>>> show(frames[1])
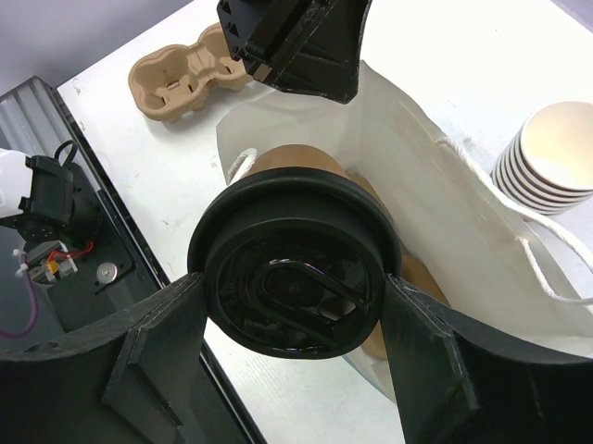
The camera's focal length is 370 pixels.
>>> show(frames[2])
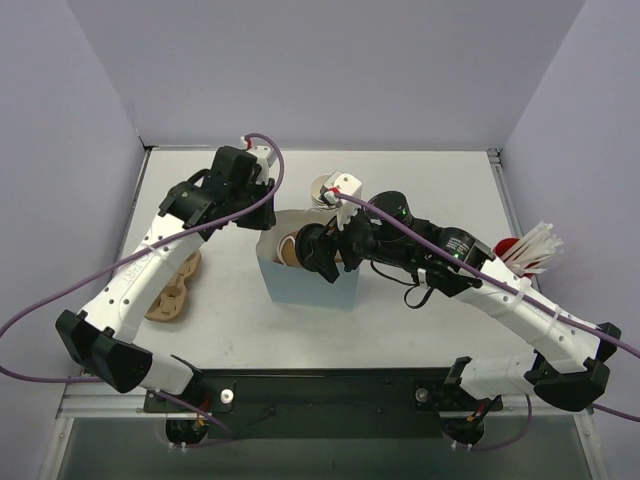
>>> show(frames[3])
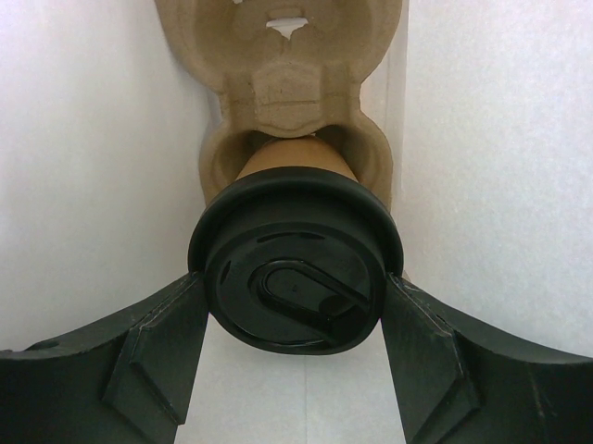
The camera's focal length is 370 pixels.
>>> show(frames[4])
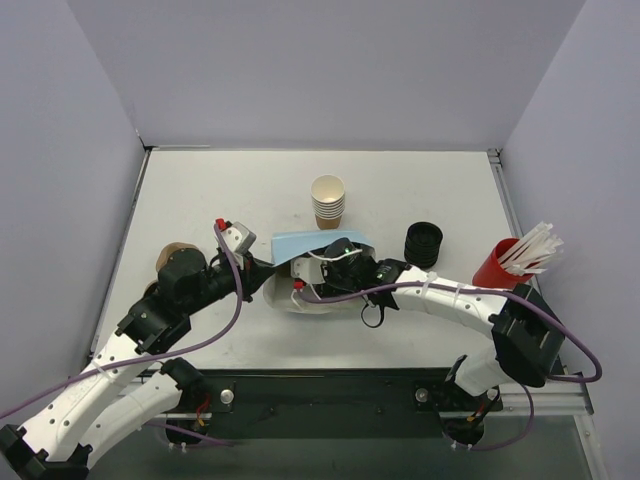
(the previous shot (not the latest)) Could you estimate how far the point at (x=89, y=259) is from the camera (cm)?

20.0 cm.

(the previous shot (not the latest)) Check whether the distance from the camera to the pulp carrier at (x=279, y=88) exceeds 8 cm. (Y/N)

Y.

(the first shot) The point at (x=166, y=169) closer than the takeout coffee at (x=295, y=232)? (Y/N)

N.

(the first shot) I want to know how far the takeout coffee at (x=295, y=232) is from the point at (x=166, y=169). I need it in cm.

45.8 cm.

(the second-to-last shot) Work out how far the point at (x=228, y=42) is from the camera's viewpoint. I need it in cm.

19.1 cm.

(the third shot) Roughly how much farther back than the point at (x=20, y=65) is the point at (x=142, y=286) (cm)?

7.2 cm.

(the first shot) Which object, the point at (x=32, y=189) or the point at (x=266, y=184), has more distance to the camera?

The point at (x=32, y=189).

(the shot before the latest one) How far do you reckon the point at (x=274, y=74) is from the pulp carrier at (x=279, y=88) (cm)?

0.7 cm.

